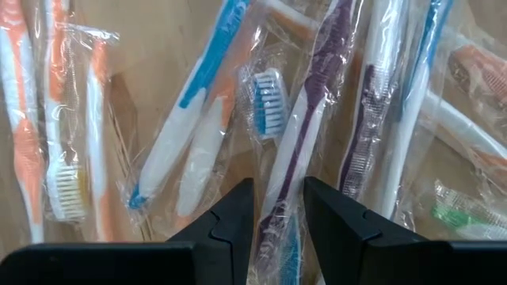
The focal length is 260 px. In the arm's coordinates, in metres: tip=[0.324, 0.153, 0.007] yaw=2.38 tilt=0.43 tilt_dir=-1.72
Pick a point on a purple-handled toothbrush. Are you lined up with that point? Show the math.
Purple-handled toothbrush: at (305, 135)
Going straight down, the gripper lands at: (283, 185)
Error right in the image ≈ 0.009 m
Error up in the image ≈ 0.021 m
Image right, in the arm's axes = (cos(yaw), sin(yaw)) = (cos(2.38), sin(2.38)) = (-0.724, 0.690)
Image up, in the arm's axes = (-sin(yaw), cos(yaw)) = (-0.690, -0.724)
Move = error right × image right + error up × image up = 0.009 × (-0.724, 0.690) + 0.021 × (-0.690, -0.724) = (-0.021, -0.009) m
Goal = tip + move = (0.324, 0.153) + (-0.021, -0.009) = (0.303, 0.144) m
Length of the move = √((-0.021)² + (-0.009)²) = 0.023 m
Lined up (within 0.02 m)? 0.023 ≥ 0.02, so no
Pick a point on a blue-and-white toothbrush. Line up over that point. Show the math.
Blue-and-white toothbrush: at (186, 126)
Going straight down, the gripper lands at: (283, 185)
Error right in the image ≈ -0.043 m
Error up in the image ≈ 0.026 m
Image right, in the arm's axes = (cos(yaw), sin(yaw)) = (cos(2.38), sin(2.38)) = (-0.724, 0.690)
Image up, in the arm's axes = (-sin(yaw), cos(yaw)) = (-0.690, -0.724)
Move = error right × image right + error up × image up = -0.043 × (-0.724, 0.690) + 0.026 × (-0.690, -0.724) = (0.013, -0.048) m
Goal = tip + move = (0.324, 0.153) + (0.013, -0.048) = (0.337, 0.105) m
Length of the move = √(0.013² + (-0.048)²) = 0.050 m
Already lined up (within 0.02 m)? 0.050 ≥ 0.02, so no
